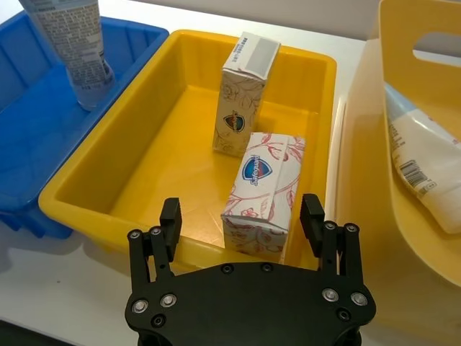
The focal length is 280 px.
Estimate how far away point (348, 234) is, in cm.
14.8
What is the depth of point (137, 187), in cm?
26.3
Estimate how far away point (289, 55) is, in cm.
28.9
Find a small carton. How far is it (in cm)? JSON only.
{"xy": [263, 192], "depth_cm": 14.4}
